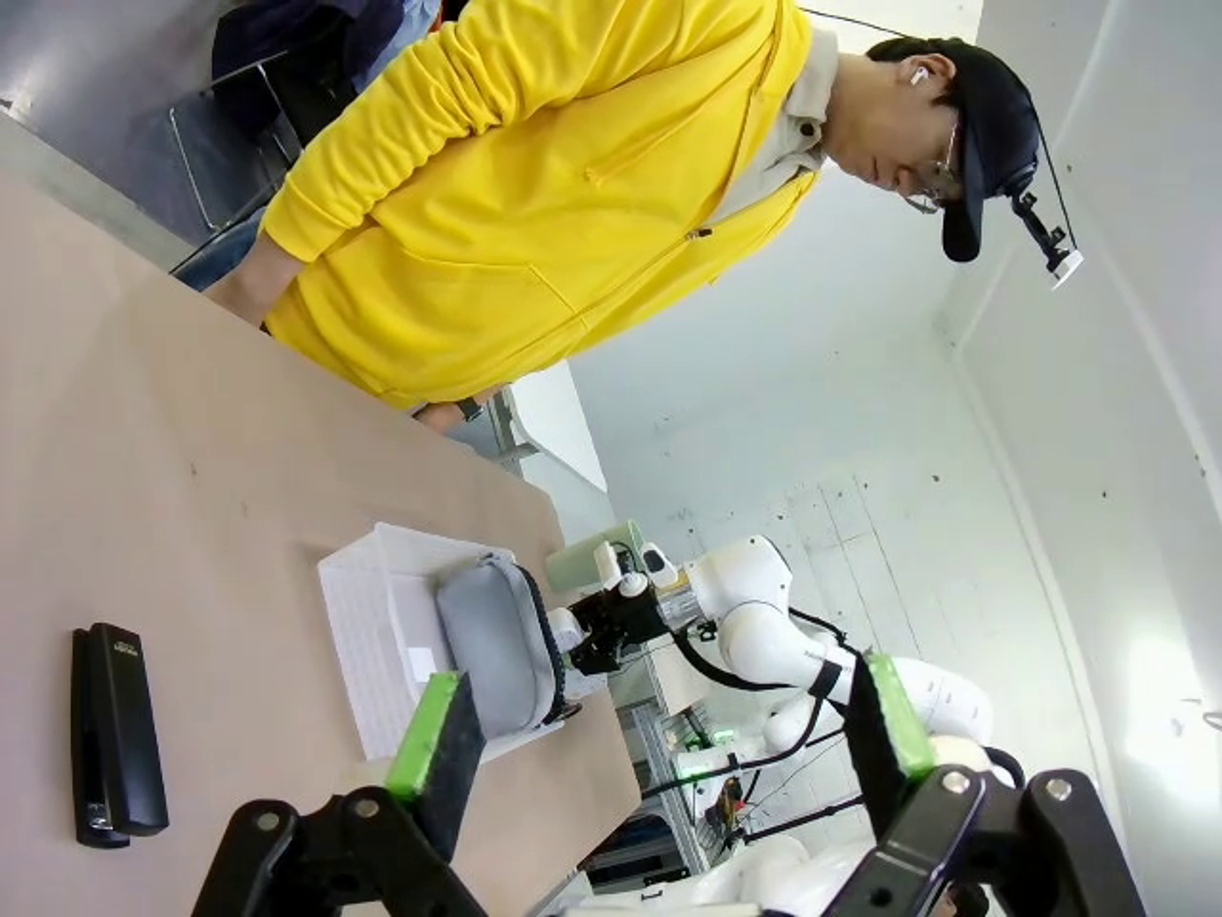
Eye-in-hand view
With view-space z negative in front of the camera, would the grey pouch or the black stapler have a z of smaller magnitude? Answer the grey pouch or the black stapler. the black stapler
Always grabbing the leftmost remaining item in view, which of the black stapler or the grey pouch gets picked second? the grey pouch
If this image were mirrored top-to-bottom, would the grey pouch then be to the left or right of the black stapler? right
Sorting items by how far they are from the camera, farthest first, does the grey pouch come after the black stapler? no
